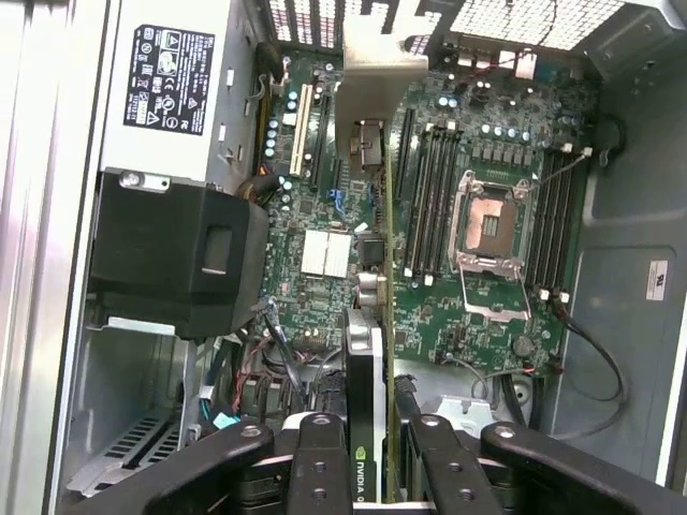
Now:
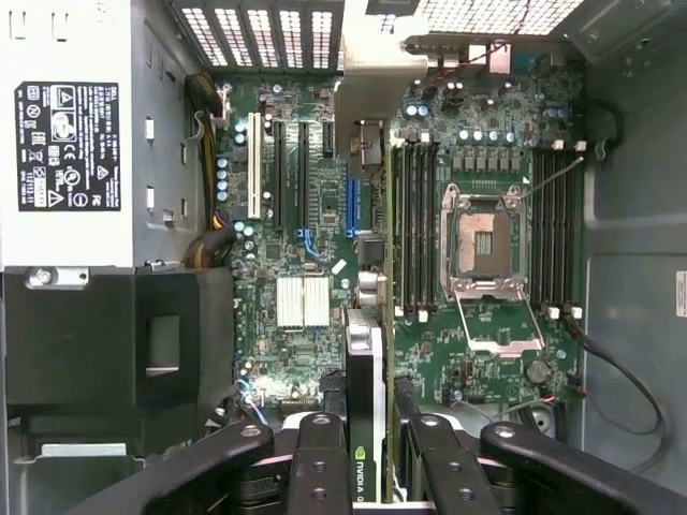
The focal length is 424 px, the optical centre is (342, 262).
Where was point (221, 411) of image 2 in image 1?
[245, 332]
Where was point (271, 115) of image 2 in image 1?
[321, 89]
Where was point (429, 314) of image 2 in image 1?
[434, 279]
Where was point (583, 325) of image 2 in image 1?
[569, 309]
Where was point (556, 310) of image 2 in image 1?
[546, 292]
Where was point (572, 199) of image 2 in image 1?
[574, 198]
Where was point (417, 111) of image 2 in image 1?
[447, 102]
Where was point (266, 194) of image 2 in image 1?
[307, 156]
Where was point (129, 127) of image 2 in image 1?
[218, 70]
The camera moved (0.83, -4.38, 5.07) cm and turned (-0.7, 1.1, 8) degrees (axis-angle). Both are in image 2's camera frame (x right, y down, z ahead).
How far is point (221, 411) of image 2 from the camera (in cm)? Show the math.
In image 1: (245, 332)
Lens distortion: small
Without the rotation = (245, 332) rotated by (0.7, -1.1, -8) degrees = (247, 340)
Disparity in y = 340 − 411 = -71 px
Pixels from centre = 340 − 262 = 78 px
Depth = (focal length × move down − pixels from centre × move ahead) ÷ disparity = (424 × (-4.38) − 78 × 5.07) ÷ (-71) = (-1857.12 − 395.46) ÷ (-71) = -2252.58 ÷ (-71) = 31.7 cm
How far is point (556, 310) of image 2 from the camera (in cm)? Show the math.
In image 1: (546, 292)
Lens distortion: small
Without the rotation = (546, 292) rotated by (0.7, -1.1, -8) degrees = (538, 259)
Disparity in y = 259 − 310 = -51 px
Pixels from centre = 259 − 262 = -3 px
Depth = (focal length × move down − pixels from centre × move ahead) ÷ disparity = (424 × (-4.38) − (-3) × 5.07) ÷ (-51) = (-1857.12 − (-15.21)) ÷ (-51) = -1841.91 ÷ (-51) = 36.1 cm
